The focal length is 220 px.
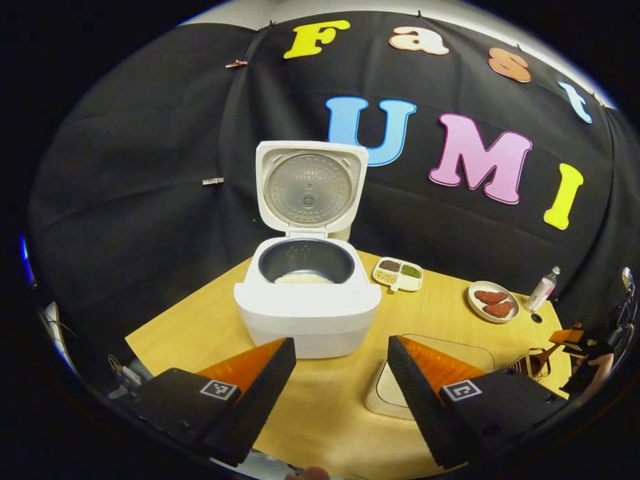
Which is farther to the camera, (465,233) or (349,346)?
(465,233)

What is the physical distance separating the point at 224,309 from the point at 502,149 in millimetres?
1004

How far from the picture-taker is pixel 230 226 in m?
0.999

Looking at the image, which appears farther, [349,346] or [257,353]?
[349,346]

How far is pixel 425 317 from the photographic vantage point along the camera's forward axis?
0.467m

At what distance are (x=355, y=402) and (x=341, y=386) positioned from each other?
45 mm

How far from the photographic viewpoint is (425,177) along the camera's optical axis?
636 millimetres

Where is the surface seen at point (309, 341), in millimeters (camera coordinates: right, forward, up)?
(-20, 297, -179)

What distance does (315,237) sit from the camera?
1.749 feet

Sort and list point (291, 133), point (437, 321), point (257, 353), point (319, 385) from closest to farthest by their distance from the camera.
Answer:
point (257, 353)
point (319, 385)
point (437, 321)
point (291, 133)

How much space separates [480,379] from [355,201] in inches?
18.24

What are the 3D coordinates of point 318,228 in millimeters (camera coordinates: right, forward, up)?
(-5, 529, 33)

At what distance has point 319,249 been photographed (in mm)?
524

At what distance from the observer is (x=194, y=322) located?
411 millimetres

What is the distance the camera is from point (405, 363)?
0.323 feet

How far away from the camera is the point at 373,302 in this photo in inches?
11.13

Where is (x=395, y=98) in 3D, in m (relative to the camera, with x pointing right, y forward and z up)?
(0.246, 0.549, 0.563)

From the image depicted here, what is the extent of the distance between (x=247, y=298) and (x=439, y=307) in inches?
19.88

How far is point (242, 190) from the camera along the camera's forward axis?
933mm

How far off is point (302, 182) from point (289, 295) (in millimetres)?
286

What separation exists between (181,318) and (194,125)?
2.763 ft

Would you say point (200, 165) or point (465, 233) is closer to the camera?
point (465, 233)

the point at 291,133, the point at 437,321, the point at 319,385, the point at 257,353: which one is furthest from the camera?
the point at 291,133
